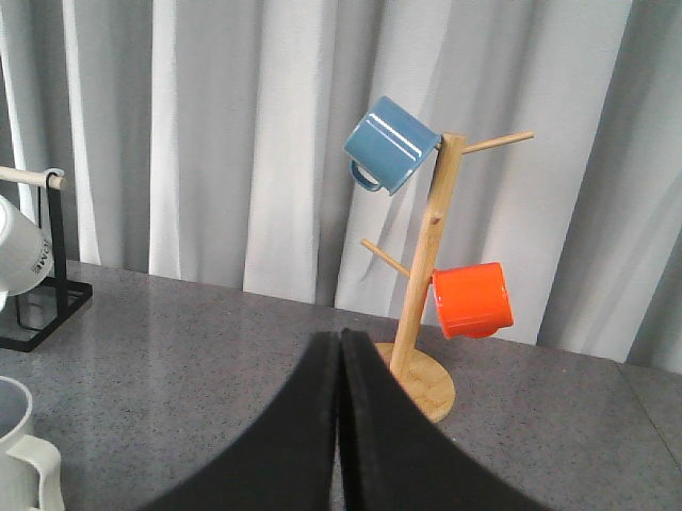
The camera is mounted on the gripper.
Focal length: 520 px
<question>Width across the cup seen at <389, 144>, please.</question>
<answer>roughly 6.6 centimetres</answer>
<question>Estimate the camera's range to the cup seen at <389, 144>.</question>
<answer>Looks like 47.1 centimetres.</answer>
